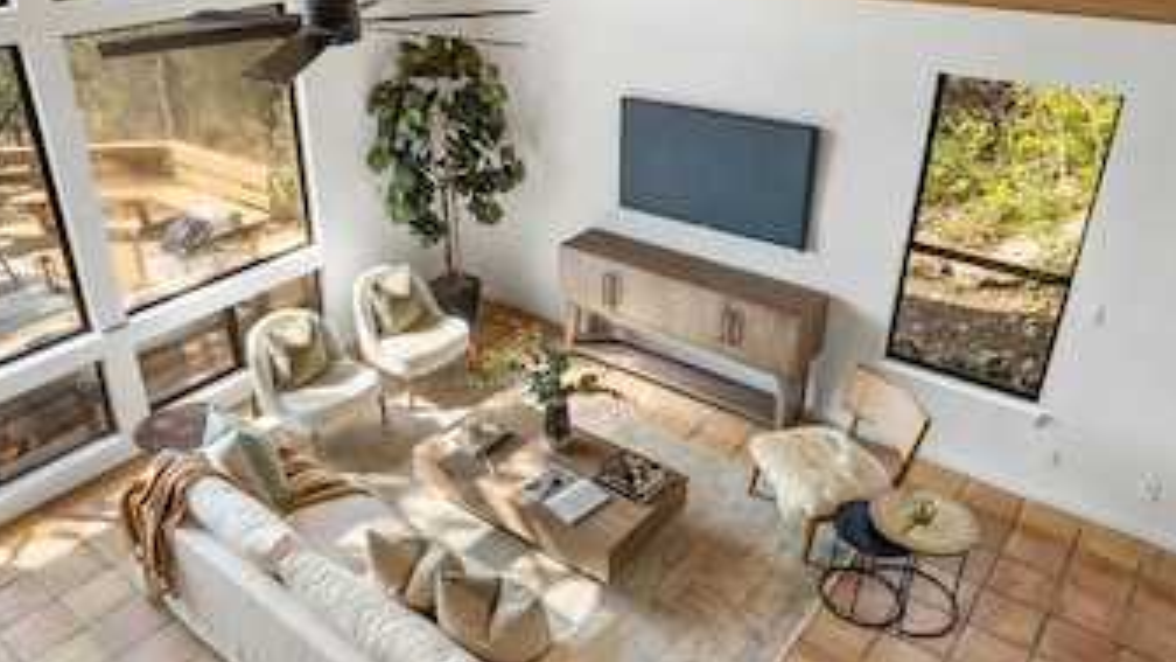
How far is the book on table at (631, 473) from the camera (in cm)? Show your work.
Endpoints: (602, 462), (660, 489)
Actual size: about 33.6 cm
Apparent size = sqrt((660 - 602)^2 + (489 - 462)^2) = 64 px
Focal length: about 930 px
Depth = focal length * actual size / apparent size = 930 * 33.6 / 64 = 488.2 cm
